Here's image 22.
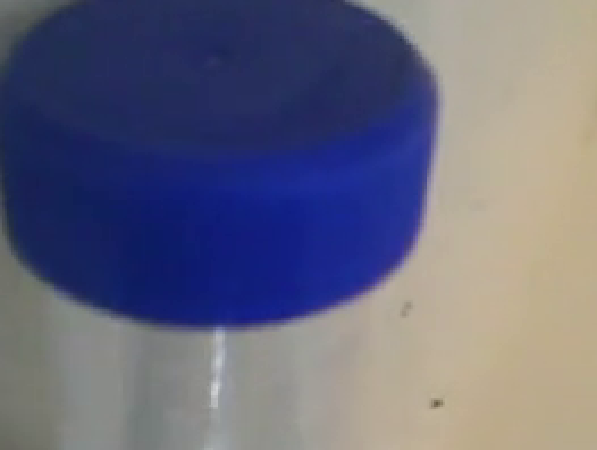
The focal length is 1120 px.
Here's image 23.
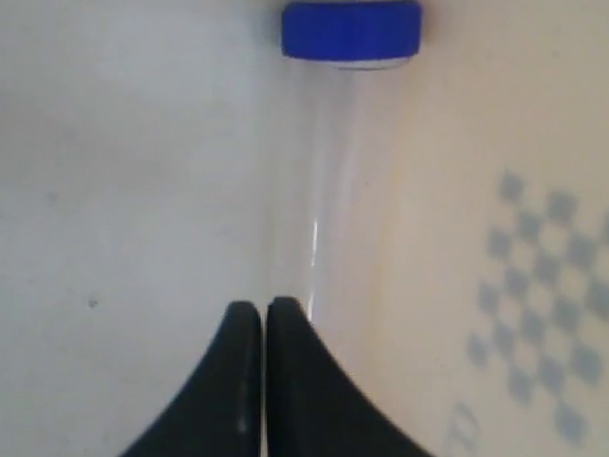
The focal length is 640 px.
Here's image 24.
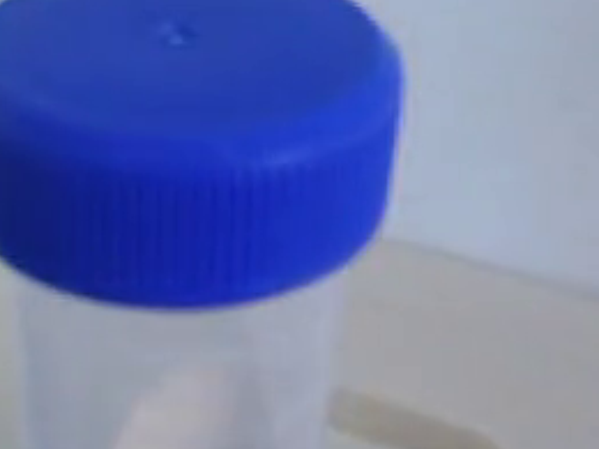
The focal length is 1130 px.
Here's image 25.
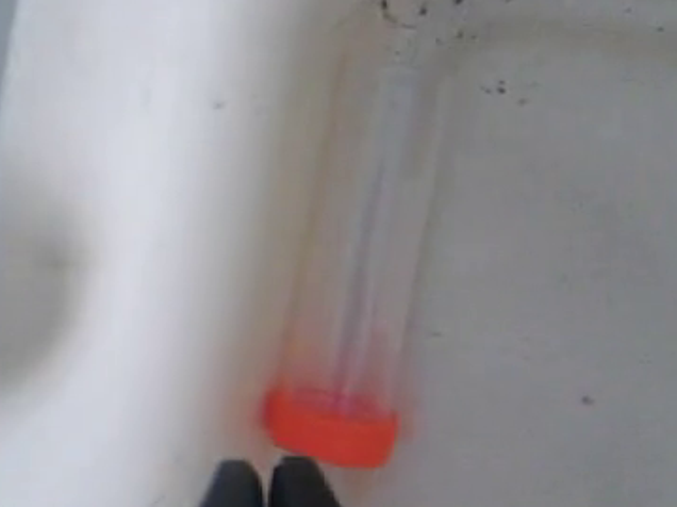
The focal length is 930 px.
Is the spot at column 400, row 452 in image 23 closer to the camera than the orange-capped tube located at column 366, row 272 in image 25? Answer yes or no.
Yes.
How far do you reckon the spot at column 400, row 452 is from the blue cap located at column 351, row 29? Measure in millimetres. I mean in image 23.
121 millimeters.
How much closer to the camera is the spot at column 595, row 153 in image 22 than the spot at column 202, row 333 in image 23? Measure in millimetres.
58 millimeters.
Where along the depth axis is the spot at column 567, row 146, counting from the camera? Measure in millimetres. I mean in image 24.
627 millimeters.
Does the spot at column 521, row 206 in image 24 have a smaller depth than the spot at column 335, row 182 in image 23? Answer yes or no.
No.
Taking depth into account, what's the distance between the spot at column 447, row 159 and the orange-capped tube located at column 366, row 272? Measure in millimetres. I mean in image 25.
37 millimeters.
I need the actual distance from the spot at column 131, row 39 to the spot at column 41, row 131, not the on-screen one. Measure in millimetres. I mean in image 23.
33 millimeters.
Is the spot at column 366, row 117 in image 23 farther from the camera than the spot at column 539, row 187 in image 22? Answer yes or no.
Yes.
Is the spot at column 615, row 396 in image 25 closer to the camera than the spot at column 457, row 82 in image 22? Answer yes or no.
No.
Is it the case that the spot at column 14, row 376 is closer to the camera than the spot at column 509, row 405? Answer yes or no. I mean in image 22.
Yes.
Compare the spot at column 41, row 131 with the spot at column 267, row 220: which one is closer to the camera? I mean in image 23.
The spot at column 41, row 131.
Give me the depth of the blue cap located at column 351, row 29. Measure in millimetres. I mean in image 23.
168 millimeters.
